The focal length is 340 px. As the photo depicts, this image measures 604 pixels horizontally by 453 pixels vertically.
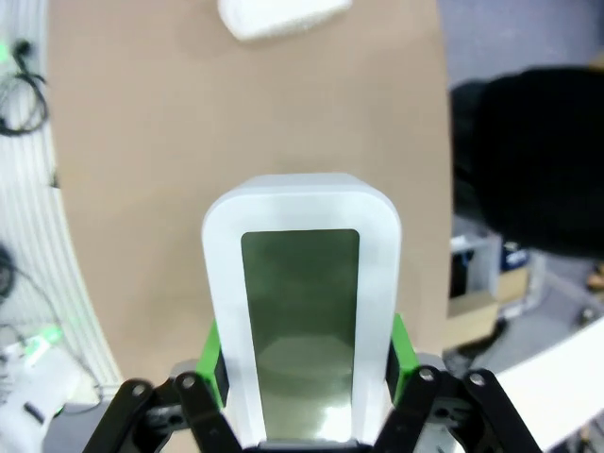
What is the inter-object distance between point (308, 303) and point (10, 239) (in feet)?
2.523

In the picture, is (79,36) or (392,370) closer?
(392,370)

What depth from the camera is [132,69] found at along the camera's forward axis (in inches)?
15.44

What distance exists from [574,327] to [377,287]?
2805 mm

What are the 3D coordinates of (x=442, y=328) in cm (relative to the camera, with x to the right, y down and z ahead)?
(25.3, 17.2, 57.7)

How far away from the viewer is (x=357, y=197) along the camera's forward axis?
0.099 m

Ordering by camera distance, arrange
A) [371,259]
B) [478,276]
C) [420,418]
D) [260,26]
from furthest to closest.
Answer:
[478,276] → [260,26] → [371,259] → [420,418]

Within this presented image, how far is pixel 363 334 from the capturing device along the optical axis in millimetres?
113

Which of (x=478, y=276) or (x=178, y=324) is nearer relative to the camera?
(x=178, y=324)

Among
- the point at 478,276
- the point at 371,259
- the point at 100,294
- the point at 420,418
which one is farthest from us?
the point at 478,276

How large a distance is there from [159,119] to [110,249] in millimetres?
205

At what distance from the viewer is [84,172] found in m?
0.422

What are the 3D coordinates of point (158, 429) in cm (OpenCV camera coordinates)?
(-4.8, 6.4, 9.3)

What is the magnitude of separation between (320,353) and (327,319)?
14 millimetres

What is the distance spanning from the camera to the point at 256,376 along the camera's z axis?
0.388ft

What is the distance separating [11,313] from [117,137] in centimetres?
57.3

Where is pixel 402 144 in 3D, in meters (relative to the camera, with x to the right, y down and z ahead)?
(0.143, -0.129, 0.471)

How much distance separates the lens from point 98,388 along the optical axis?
673 millimetres

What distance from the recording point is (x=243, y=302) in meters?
0.110

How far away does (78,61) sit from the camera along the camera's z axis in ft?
1.226

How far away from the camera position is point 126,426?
3.19 inches

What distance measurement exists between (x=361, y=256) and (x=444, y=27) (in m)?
1.607

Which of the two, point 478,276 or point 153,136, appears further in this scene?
point 478,276
